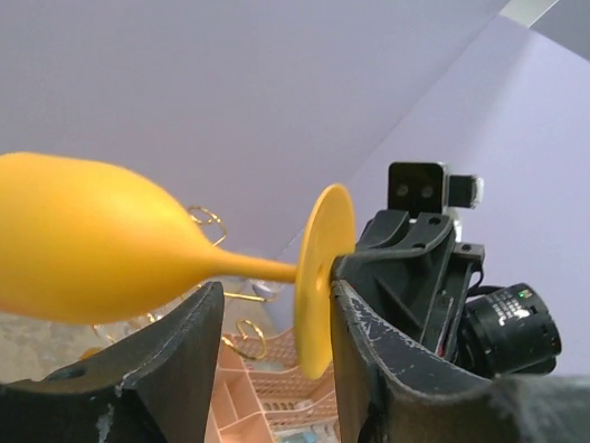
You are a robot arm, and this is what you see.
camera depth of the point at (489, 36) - 39 inches
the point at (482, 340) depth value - 12 inches
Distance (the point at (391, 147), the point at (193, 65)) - 21 inches
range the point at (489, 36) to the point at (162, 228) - 41 inches
